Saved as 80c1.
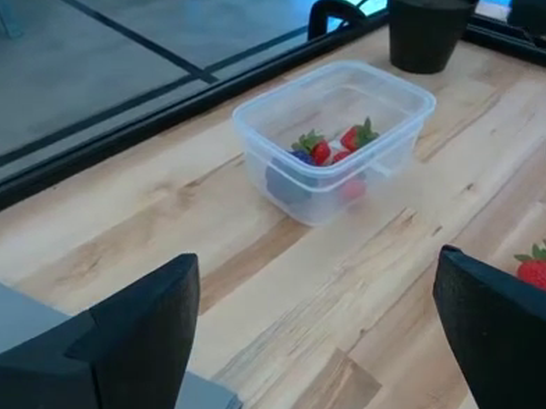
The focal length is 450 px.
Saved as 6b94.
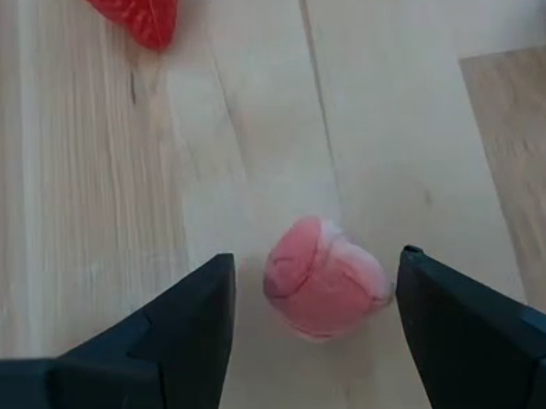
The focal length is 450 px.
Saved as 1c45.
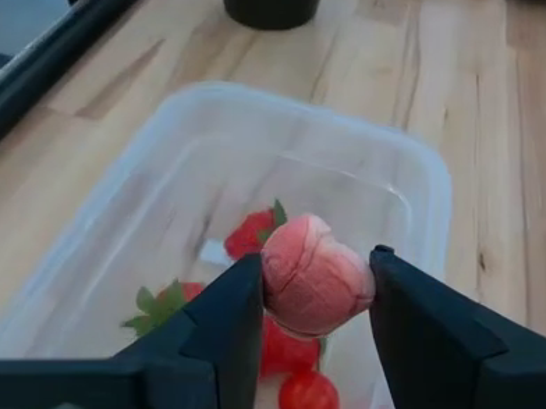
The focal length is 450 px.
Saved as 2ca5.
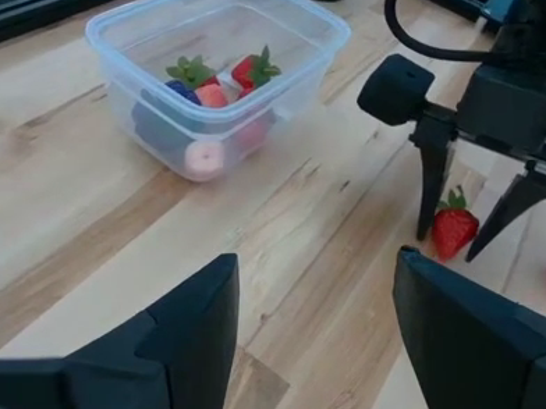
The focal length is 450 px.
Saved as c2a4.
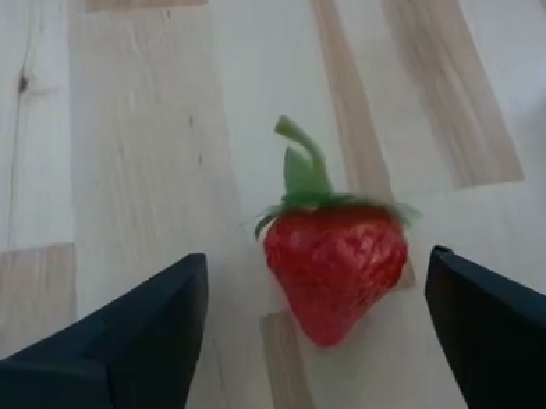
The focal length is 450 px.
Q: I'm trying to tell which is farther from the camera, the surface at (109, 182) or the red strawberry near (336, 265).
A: surface at (109, 182)
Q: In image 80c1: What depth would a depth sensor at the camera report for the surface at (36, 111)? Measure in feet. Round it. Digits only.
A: 7
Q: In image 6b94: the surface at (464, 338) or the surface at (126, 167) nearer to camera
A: surface at (464, 338)
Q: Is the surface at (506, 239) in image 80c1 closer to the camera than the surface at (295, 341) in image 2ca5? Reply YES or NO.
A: NO
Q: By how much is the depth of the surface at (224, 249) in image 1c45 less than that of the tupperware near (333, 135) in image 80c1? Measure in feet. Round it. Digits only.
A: 1
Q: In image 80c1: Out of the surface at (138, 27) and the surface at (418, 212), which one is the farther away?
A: surface at (138, 27)
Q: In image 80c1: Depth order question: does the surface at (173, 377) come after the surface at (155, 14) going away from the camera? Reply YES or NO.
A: NO
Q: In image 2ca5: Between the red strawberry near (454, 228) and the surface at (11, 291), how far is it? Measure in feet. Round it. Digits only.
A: 1
